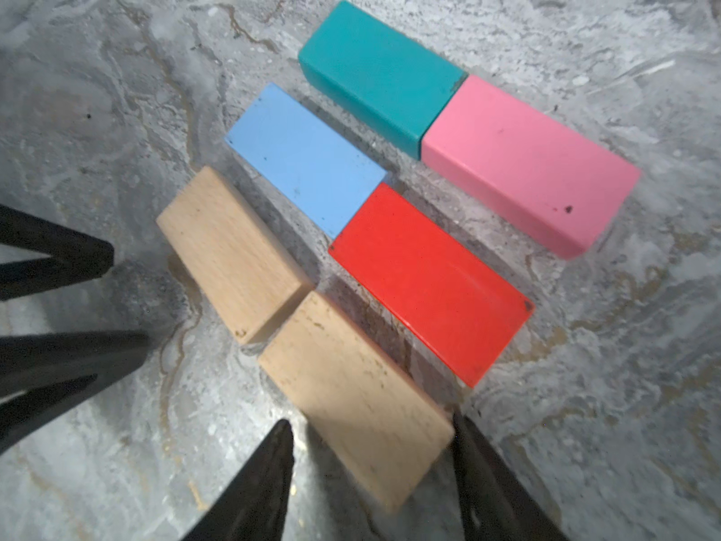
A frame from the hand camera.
ok so the spot at (x=264, y=222) and the spot at (x=585, y=410), which one is further away from the camera in this shot The spot at (x=264, y=222).
how far away is the spot at (x=168, y=422) from the camera in this shot
Roughly is fine. Roughly 0.12 m.
Distance of the spot at (x=604, y=37) from the lens? Roughly is fine. Roughly 0.11 m.
